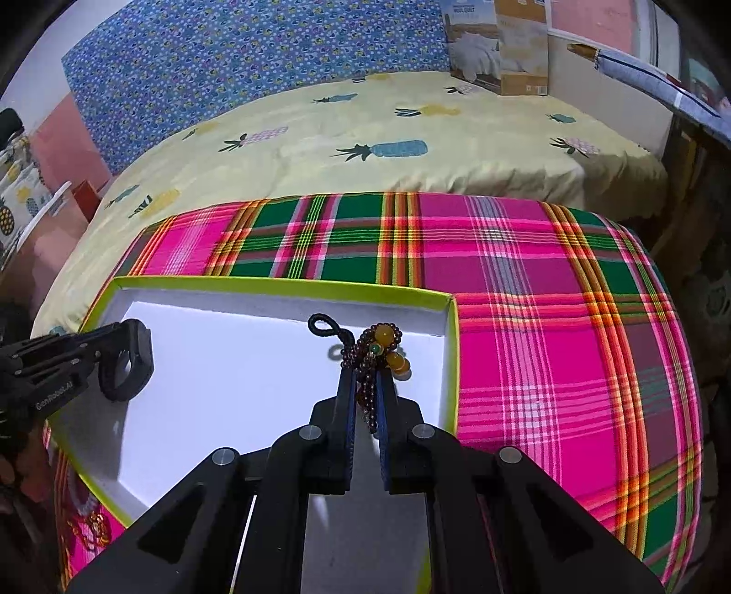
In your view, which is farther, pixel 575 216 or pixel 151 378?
pixel 575 216

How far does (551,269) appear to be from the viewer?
0.527ft

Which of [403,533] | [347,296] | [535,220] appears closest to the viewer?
[403,533]

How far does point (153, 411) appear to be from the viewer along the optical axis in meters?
0.135

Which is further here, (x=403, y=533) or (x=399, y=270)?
(x=399, y=270)

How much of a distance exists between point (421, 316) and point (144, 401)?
186 millimetres

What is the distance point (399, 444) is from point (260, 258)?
176mm

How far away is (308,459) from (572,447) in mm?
127

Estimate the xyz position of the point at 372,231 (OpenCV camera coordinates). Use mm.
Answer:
(6, -55, 200)

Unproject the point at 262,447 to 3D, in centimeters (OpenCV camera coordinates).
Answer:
(-5.0, 7.0, 12.1)

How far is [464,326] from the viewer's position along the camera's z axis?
148mm

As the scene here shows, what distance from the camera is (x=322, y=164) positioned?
437 millimetres

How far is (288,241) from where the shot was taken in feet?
0.683

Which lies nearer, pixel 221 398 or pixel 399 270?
pixel 221 398

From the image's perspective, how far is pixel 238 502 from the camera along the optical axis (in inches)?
2.07

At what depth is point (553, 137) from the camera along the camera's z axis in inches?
18.96

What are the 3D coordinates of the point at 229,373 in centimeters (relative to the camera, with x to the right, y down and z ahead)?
(-7.8, 3.9, 14.7)

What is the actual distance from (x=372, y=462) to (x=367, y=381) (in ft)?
0.127

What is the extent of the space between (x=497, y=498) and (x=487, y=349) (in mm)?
96

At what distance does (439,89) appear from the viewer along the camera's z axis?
30.96 inches

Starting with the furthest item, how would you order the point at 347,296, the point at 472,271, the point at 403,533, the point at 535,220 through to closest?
1. the point at 535,220
2. the point at 472,271
3. the point at 347,296
4. the point at 403,533

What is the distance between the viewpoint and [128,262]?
0.240 meters

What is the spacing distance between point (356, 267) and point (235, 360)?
3.80 inches
